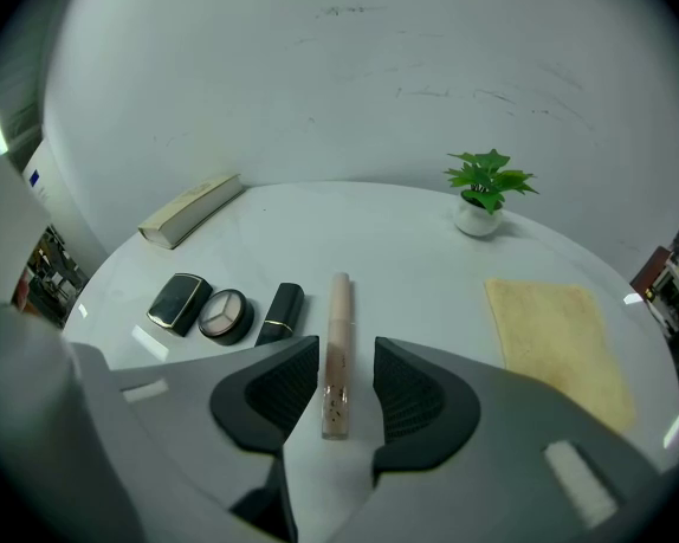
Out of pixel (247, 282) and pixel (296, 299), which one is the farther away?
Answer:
pixel (247, 282)
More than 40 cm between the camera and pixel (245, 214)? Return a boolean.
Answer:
false
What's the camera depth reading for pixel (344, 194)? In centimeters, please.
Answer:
It's about 29.5 cm away.
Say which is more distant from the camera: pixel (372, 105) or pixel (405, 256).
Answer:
Pixel (372, 105).
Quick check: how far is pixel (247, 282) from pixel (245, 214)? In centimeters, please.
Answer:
Looks like 17.2 cm.
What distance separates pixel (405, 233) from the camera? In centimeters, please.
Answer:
Roughly 20.8 cm from the viewpoint.
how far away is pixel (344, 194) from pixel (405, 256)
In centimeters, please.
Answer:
It comes to 17.5 cm.
